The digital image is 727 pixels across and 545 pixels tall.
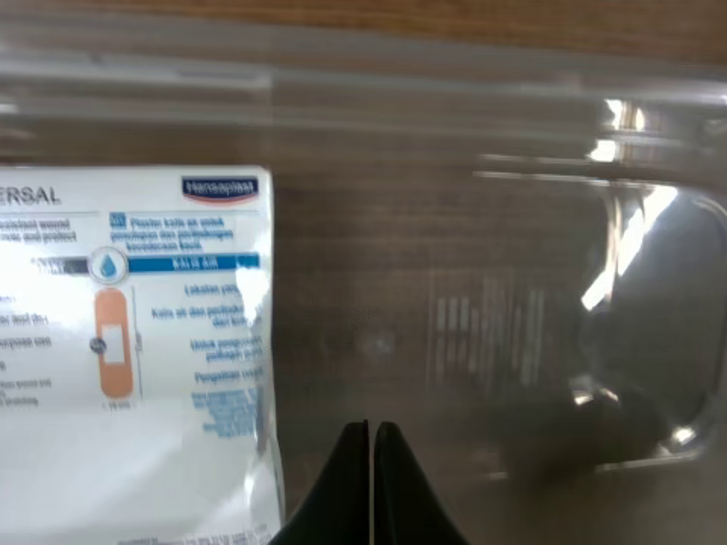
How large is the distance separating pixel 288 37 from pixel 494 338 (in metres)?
0.119

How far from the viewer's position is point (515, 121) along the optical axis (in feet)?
0.534

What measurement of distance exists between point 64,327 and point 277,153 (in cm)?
7.6

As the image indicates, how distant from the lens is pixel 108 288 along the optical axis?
0.109 metres

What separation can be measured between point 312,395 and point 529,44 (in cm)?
13.7

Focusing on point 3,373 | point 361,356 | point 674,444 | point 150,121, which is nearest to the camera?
point 3,373

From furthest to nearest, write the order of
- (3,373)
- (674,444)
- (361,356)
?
(674,444) → (361,356) → (3,373)

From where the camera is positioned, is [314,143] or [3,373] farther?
[314,143]

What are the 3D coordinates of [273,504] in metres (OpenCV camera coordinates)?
(-0.023, 0.059, 0.124)

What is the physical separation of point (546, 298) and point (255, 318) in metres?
0.108

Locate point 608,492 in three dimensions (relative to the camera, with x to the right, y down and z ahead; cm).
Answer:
(9.8, 8.8, 19.2)

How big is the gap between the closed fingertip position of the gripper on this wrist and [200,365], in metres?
0.045

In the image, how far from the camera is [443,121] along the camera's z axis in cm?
15.9

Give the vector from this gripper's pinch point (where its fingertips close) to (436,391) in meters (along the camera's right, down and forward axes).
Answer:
(0.025, 0.008, 0.078)

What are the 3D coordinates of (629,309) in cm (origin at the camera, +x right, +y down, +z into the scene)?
(10.0, 1.4, 18.1)

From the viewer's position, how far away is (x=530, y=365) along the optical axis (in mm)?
178

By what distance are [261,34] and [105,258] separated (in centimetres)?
8.2

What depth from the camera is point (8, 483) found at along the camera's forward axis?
110mm

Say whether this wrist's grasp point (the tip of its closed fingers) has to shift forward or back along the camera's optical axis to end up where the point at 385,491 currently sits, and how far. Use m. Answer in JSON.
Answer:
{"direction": "back", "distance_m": 0.028}

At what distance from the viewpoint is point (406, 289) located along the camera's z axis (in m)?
0.165

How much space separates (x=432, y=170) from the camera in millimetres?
161

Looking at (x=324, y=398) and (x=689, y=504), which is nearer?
(x=324, y=398)

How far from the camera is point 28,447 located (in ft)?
0.360

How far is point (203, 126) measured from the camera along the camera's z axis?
0.485ft

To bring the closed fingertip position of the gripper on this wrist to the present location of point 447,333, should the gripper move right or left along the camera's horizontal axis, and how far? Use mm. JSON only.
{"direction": "right", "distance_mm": 28}

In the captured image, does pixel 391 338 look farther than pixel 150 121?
Yes
